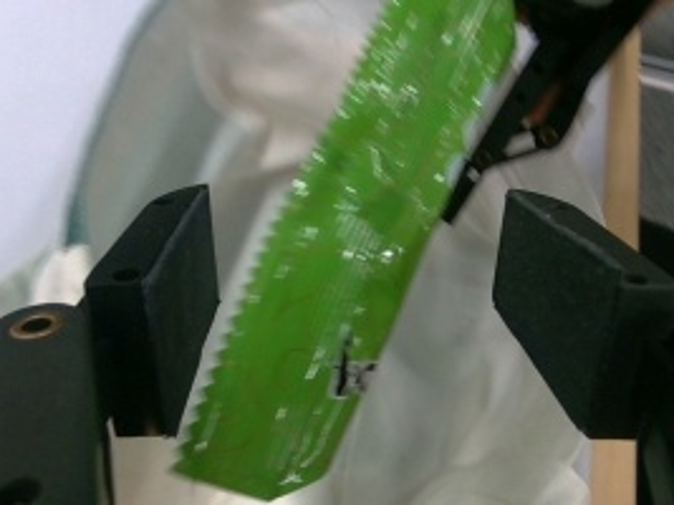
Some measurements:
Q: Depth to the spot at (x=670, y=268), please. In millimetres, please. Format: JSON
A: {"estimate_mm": 455}
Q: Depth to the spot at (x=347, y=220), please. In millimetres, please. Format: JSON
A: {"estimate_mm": 110}
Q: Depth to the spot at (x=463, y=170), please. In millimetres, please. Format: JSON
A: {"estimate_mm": 201}
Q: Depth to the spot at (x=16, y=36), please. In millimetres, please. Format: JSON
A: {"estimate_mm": 376}
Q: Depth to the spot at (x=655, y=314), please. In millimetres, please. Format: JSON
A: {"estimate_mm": 77}
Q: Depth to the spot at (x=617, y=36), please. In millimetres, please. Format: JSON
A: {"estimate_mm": 165}
